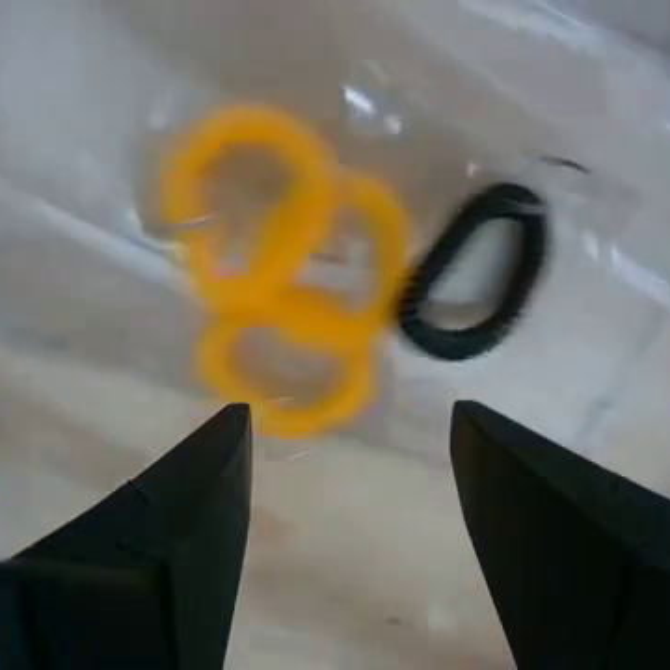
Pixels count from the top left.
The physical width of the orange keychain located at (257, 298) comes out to 6.9 cm.
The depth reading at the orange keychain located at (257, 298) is 19.8 cm.
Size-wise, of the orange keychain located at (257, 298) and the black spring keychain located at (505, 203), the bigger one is the orange keychain.
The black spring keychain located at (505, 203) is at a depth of 18.9 cm.
